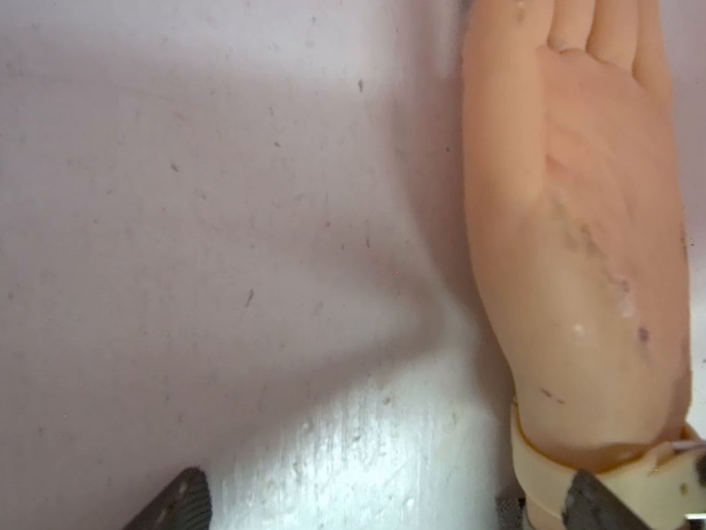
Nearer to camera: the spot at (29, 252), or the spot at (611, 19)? The spot at (29, 252) sits closer.
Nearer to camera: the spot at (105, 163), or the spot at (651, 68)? The spot at (105, 163) sits closer.
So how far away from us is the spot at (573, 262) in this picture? Approximately 9.8cm.
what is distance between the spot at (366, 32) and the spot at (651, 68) ~8.9cm
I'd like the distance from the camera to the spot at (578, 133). Approximately 10.3cm.
